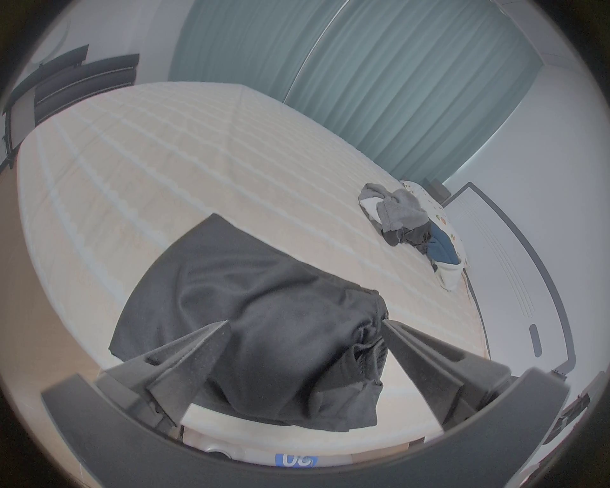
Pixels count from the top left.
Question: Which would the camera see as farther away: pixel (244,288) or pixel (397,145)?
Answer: Pixel (397,145).

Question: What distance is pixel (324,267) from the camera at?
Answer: 257 mm.

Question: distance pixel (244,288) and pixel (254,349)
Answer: 61 mm.

